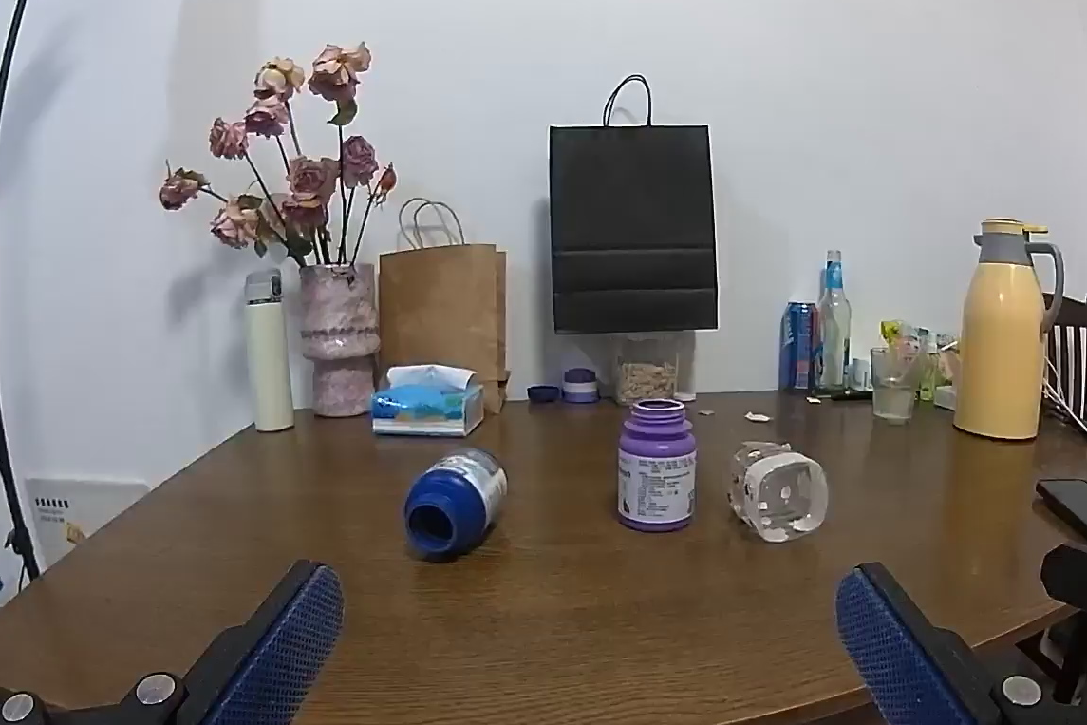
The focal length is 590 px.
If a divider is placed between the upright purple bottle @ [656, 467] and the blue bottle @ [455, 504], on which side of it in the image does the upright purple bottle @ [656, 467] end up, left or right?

right

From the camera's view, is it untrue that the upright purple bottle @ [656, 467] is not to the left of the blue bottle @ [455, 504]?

no

